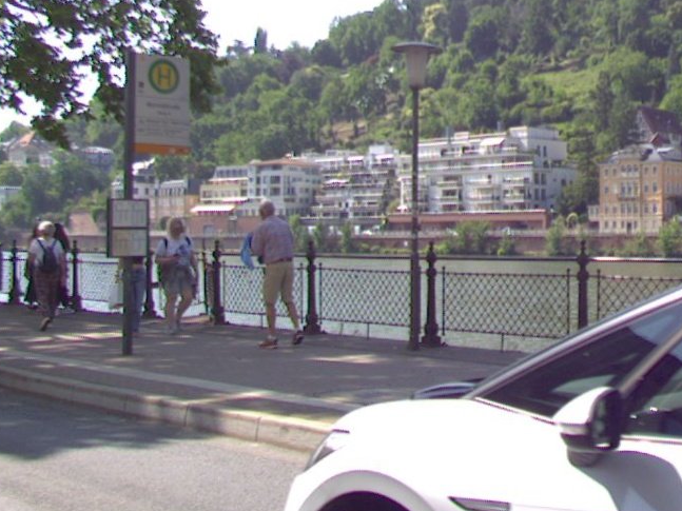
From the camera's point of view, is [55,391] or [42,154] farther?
[42,154]

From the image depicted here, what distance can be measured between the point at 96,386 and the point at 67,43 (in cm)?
1809

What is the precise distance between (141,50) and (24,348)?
10.1m

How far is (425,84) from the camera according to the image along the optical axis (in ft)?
42.4

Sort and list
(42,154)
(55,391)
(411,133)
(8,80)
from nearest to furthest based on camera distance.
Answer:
(55,391), (411,133), (8,80), (42,154)

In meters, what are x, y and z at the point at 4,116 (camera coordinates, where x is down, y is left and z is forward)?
(-3.03, 7.15, 24.80)

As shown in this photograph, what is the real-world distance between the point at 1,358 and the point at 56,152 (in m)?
11.2

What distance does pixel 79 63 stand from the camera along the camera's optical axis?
24606mm

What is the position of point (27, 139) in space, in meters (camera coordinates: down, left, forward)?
(-2.59, 6.80, 25.29)

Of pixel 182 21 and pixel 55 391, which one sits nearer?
pixel 55 391

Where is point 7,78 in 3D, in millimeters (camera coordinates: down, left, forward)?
(-4030, 7450, 25958)

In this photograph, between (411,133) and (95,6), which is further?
(95,6)

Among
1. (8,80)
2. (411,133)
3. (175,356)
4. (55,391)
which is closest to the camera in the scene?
(55,391)

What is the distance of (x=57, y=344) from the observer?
54.5 ft

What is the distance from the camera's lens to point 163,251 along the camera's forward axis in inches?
627

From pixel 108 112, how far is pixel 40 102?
2.06 meters

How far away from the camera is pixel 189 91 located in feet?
42.9

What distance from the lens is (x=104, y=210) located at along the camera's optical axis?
12.6 metres

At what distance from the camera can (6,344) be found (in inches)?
665

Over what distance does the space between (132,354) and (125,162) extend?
131 inches

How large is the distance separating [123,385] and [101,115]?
15.3 meters

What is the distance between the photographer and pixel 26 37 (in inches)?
934

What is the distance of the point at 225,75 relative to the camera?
82.2ft
